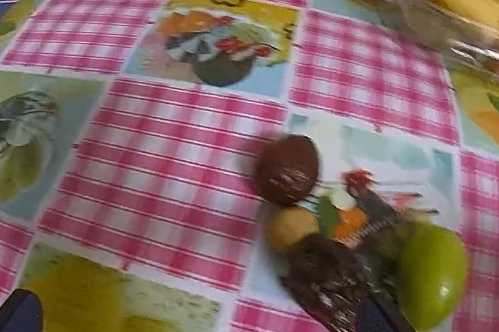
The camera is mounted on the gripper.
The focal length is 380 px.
- If the picture were gradually cropped from its left side, which of the small yellow fruit near column 290, row 229 or the green fruit near column 431, row 277 would survive longer?
- the green fruit
- If the wrist rolled 180 degrees so the camera is upside down, would the round brown fruit near column 286, row 171 show up to the right or left of the green fruit near column 431, row 277?
- right
- Treating the image as a 2D array with row 0 at the bottom, is the round brown fruit near column 286, row 171 in a higher-numbered row than the dark wrinkled avocado?
- yes
- To look directly at the dark wrinkled avocado, should a person sharing the camera's viewpoint turn left or right?
- right
- To drag a selection box from the center of the dark wrinkled avocado to the center of the round brown fruit near column 286, row 171 in top-origin pixel coordinates, would the y displacement be positive or negative?
- negative
- If only the left half of the picture were kept, would the dark wrinkled avocado be cropped out?
- yes
